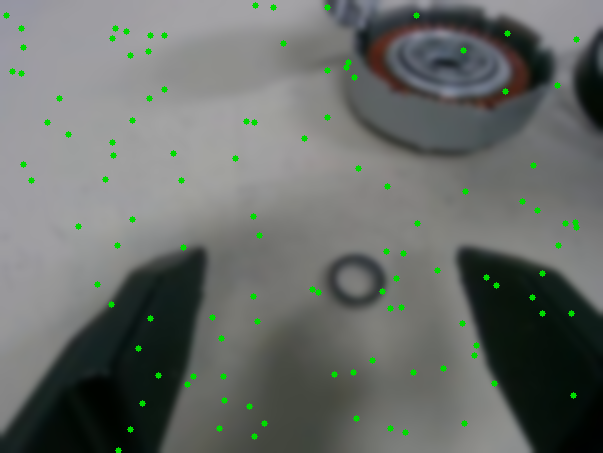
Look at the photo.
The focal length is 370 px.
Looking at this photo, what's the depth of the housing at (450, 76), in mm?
Around 164mm.
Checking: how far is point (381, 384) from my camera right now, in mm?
Around 109mm.
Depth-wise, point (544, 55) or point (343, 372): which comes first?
Point (343, 372).
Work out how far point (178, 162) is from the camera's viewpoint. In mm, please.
Around 162mm.
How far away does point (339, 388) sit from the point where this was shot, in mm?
Around 108mm.
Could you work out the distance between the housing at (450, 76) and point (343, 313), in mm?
Around 117mm.
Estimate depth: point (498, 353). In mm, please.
Around 84mm.
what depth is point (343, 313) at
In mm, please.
Around 121mm.
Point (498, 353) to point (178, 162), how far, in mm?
Around 138mm.
